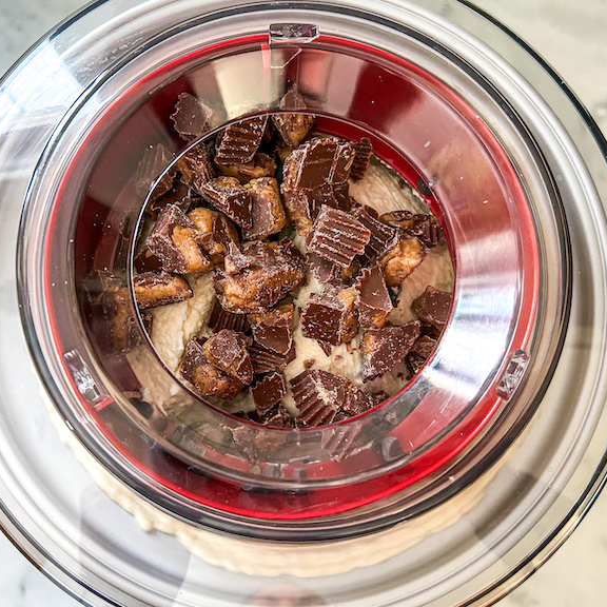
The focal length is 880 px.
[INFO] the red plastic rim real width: 13 cm.
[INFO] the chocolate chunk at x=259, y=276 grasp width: 3 cm.
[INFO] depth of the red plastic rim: 24 cm.
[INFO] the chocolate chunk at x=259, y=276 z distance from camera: 25 cm.
